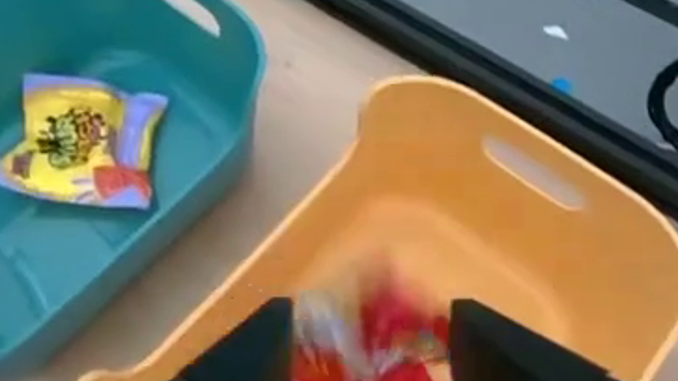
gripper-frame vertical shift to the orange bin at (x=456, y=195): down by 4 centimetres
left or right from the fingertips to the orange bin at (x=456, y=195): right
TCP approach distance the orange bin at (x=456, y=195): 17 centimetres
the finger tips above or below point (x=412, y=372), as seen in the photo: above
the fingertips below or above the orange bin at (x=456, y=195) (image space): below
